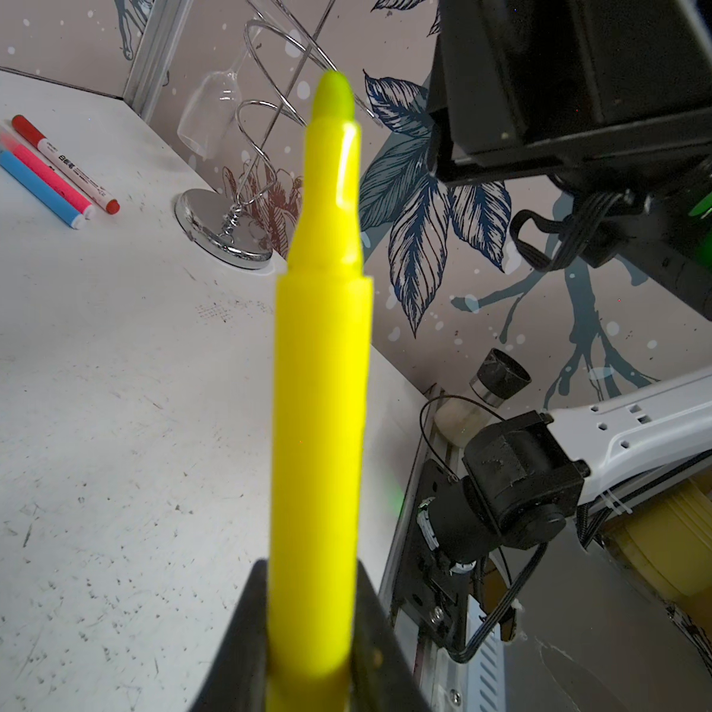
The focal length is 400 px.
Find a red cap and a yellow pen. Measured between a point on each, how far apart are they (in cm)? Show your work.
Red cap: at (24, 127), depth ≈ 44.3 cm
Yellow pen: at (313, 616), depth ≈ 6.0 cm
Difference in the image plane ≈ 40.9 cm
Depth difference = 44.3 - 6.0 = 38.3 cm
Straight-line distance = √(difference in the image plane² + depth difference²) = √(40.9² + 38.3²) = 56.0 cm
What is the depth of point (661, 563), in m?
0.572
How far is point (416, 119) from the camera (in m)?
0.572
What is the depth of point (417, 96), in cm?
56.3
